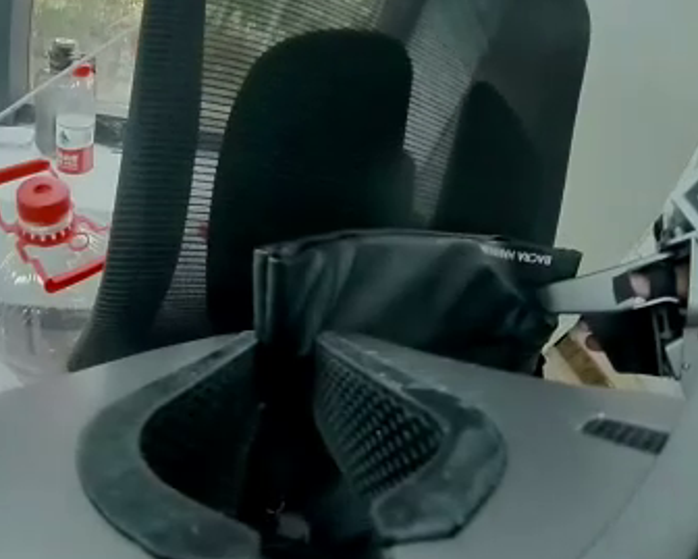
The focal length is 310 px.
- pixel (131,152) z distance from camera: 12.9 cm
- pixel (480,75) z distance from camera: 24.2 cm
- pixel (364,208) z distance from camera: 21.5 cm
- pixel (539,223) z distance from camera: 33.6 cm
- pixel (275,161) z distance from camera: 17.2 cm
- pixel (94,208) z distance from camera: 37.0 cm
